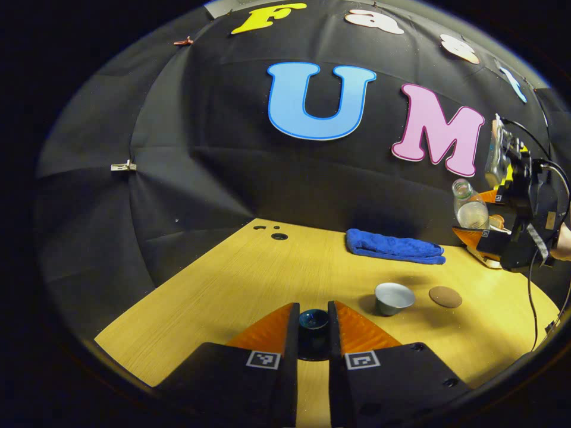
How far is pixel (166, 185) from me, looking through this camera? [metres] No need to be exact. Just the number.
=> 0.60
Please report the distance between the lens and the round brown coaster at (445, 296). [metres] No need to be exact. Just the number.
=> 0.28
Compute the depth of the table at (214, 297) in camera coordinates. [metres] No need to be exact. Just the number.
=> 0.30
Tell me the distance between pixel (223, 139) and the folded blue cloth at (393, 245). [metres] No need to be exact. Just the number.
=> 0.71
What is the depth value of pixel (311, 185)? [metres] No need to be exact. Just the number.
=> 0.61
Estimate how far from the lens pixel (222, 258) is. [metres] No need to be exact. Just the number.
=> 0.44
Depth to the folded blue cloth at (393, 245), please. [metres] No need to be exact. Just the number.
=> 0.55
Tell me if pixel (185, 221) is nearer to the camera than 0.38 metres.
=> no
